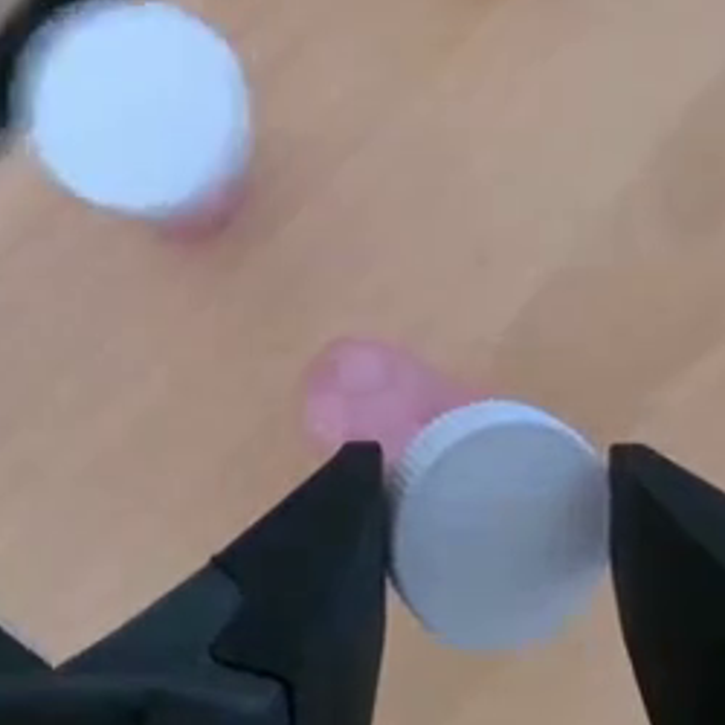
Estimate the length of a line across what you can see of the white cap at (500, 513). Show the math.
Real size ~ 2.6 cm
Endpoints: (500, 401), (500, 648)
Size in pixels = 648 - 401 = 247 px
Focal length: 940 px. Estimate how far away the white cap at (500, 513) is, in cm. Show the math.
Depth = focal length * real size / size in pixels = 940 * 2.6 / 247 = 9.9 cm
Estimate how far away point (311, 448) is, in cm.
16.4
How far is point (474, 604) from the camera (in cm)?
9.9
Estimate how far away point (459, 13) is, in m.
0.165
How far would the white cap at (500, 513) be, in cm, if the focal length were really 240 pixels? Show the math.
Depth = focal length * real size / size in pixels = 240 * 2.6 / 247 = 2.5 cm
